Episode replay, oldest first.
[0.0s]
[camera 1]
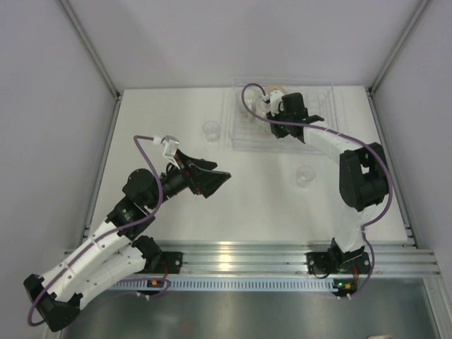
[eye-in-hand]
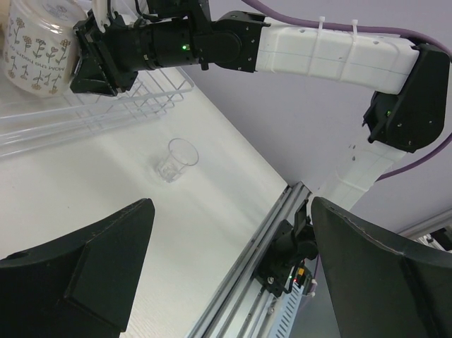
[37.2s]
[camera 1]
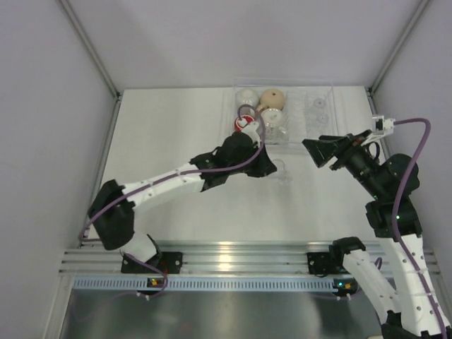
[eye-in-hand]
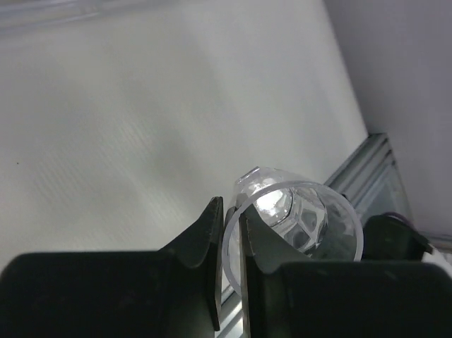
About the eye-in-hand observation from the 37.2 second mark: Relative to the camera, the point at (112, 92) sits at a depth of 28 cm.
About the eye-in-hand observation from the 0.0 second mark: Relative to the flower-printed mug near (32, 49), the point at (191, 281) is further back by 10 cm.
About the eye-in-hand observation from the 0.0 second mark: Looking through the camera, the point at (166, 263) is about 44 cm away.
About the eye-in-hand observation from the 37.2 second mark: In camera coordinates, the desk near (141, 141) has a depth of 30 cm.
